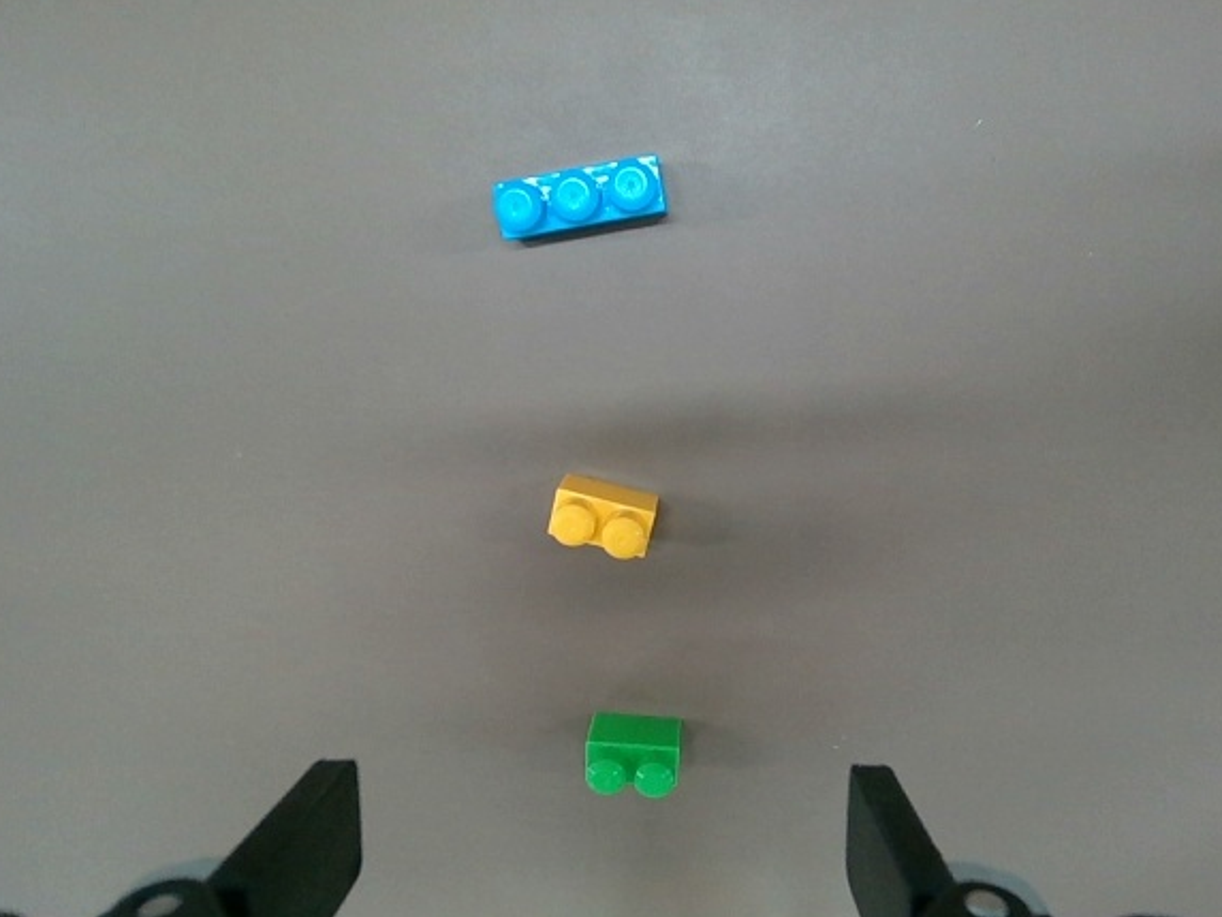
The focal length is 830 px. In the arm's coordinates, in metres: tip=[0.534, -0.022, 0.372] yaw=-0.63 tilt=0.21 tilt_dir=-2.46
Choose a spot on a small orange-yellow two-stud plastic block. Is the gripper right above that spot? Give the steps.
Small orange-yellow two-stud plastic block: pixel (603, 514)
Going straight down, the gripper lands at: (674, 397)
Error right in the picture ≈ -0.043 m
Error up in the picture ≈ -0.063 m
Picture right, in the arm's axes = (cos(yaw), sin(yaw)) = (cos(-0.63), sin(-0.63)) = (0.808, -0.589)
Picture up, in the arm's axes = (-sin(yaw), cos(yaw)) = (0.589, 0.808)
Move = error right × picture right + error up × picture up = -0.043 × (0.808, -0.589) + (-0.063) × (0.589, 0.808) = (-0.072, -0.026) m
Target = tip + move = (0.534, -0.022) + (-0.072, -0.026) = (0.462, -0.048) m
Distance to move = √((-0.072)² + (-0.026)²) = 0.077 m
Lined up (within 0.02 m)? 0.077 ≥ 0.02, so no
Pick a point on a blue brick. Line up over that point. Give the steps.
Blue brick: pixel (607, 193)
Going straight down, the gripper lands at: (674, 397)
Error right in the picture ≈ -0.034 m
Error up in the picture ≈ 0.123 m
Picture right, in the arm's axes = (cos(yaw), sin(yaw)) = (cos(-0.63), sin(-0.63)) = (0.808, -0.589)
Picture up, in the arm's axes = (-sin(yaw), cos(yaw)) = (0.589, 0.808)
Move = error right × picture right + error up × picture up = -0.034 × (0.808, -0.589) + 0.123 × (0.589, 0.808) = (0.045, 0.119) m
Target = tip + move = (0.534, -0.022) + (0.045, 0.119) = (0.579, 0.097) m
Distance to move = √(0.045² + 0.119²) = 0.127 m
Already lined up (within 0.02 m)? 0.127 ≥ 0.02, so no
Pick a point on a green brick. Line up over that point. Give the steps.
Green brick: pixel (633, 749)
Going straight down, the gripper lands at: (674, 397)
Error right in the picture ≈ -0.028 m
Error up in the picture ≈ -0.231 m
Picture right, in the arm's axes = (cos(yaw), sin(yaw)) = (cos(-0.63), sin(-0.63)) = (0.808, -0.589)
Picture up, in the arm's axes = (-sin(yaw), cos(yaw)) = (0.589, 0.808)
Move = error right × picture right + error up × picture up = -0.028 × (0.808, -0.589) + (-0.231) × (0.589, 0.808) = (-0.159, -0.170) m
Target = tip + move = (0.534, -0.022) + (-0.159, -0.170) = (0.375, -0.192) m
Distance to move = √((-0.159)² + (-0.170)²) = 0.233 m
Already lined up (within 0.02 m)? 0.233 ≥ 0.02, so no
